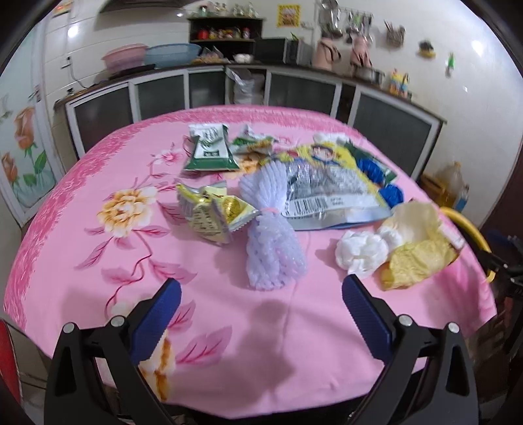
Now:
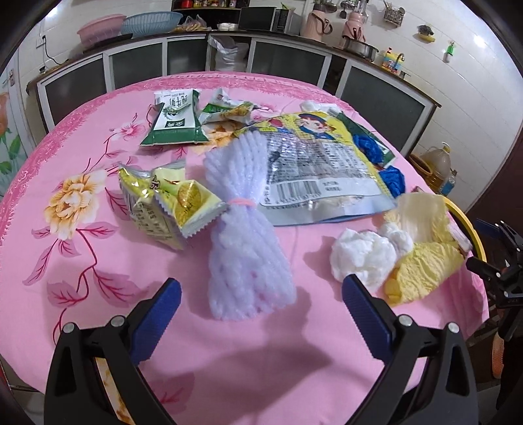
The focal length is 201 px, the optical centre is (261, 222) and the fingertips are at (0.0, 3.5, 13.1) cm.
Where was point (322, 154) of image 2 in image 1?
[330, 177]
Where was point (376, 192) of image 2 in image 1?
[375, 204]
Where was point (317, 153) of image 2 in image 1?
[326, 177]
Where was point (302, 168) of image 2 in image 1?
[314, 188]
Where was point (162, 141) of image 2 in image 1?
[202, 168]
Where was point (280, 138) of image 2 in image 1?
[296, 165]
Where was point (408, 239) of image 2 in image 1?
[396, 235]
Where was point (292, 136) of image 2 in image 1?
[306, 164]
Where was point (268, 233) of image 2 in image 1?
[289, 232]
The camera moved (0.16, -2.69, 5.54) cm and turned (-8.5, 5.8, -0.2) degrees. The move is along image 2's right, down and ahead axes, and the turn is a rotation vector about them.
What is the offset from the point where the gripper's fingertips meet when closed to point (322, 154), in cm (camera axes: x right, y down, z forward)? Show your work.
Same point in image 1: (330, 177)
Lens distortion: small
Without the rotation = (330, 177) rotated by (8.5, -5.8, 0.2) degrees = (311, 146)
Parallax in x = 311 - 322 = -11 px
Pixels from centre = 311 - 261 = 50 px
Depth = (focal length * move right - pixels from centre * move ahead) / parallax = (201 * 0.16 - 50 * 5.54) / (-11) = (32.16 - 277) / (-11) = -244.84 / (-11) = 22.3 cm
Right of the camera ≈ 7.3 cm
Down from the camera ≈ -8.2 cm
From the fingertips = (right, down, depth) - fingertips = (7.3, -8.2, 22.3) - (0.0, 3.5, 13.1) = (7.3, -11.7, 9.2) cm
Between the fingers? no
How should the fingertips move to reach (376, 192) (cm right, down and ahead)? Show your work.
Same point in image 1: (375, 204)
Lens distortion: noticeable, but triangulation still works here
Without the rotation = (375, 204) rotated by (8.5, -5.8, 0.2) degrees = (352, 175)
Parallax in x = 352 - 376 = -24 px
Pixels from centre = 352 - 261 = 91 px
Depth = (focal length * move right - pixels from centre * move ahead) / parallax = (201 * 0.16 - 91 * 5.54) / (-24) = (32.16 - 504.14) / (-24) = -471.98 / (-24) = 19.7 cm
Right of the camera ≈ 12.9 cm
Down from the camera ≈ -3.4 cm
From the fingertips = (right, down, depth) - fingertips = (12.9, -3.4, 19.7) - (0.0, 3.5, 13.1) = (12.9, -6.9, 6.6) cm
Between the fingers? no
